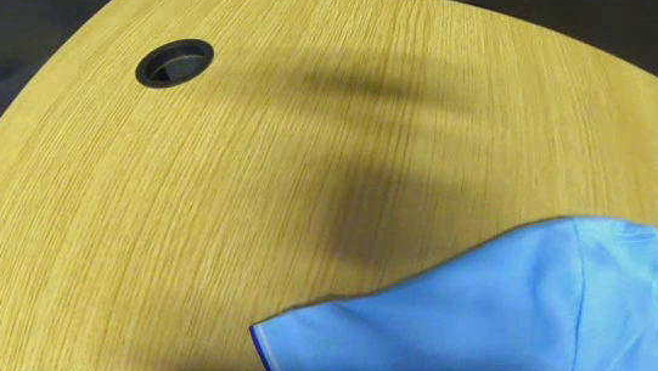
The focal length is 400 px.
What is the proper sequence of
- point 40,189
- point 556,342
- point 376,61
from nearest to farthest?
point 556,342, point 40,189, point 376,61

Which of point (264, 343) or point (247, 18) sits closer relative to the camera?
point (264, 343)

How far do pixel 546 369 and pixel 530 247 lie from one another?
6.7 cm

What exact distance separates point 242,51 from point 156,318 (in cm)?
20.7

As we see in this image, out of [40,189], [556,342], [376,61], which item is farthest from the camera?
[376,61]

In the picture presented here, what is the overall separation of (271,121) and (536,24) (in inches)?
9.98

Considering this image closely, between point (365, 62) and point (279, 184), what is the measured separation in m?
0.12

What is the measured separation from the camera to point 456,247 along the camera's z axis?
0.18 m

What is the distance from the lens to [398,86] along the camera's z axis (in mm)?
239

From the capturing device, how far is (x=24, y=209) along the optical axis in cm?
19.3

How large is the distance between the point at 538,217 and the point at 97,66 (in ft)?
1.09

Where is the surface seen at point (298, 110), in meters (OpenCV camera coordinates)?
(-0.017, -0.052, 0.229)

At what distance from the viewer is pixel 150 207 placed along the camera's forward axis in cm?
19.4

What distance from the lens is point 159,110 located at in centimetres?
23.3

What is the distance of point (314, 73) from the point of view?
246 millimetres

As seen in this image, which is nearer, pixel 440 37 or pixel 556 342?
pixel 556 342

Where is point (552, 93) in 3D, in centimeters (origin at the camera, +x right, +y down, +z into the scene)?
(16.0, -8.4, 24.3)

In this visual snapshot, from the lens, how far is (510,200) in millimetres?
197

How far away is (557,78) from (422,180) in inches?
6.45

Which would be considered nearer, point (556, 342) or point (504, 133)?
point (556, 342)

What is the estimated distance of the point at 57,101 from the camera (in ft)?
0.80

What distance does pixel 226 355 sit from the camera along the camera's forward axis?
0.15 metres

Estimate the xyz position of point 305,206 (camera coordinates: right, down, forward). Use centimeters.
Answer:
(-1.2, 1.2, 19.4)
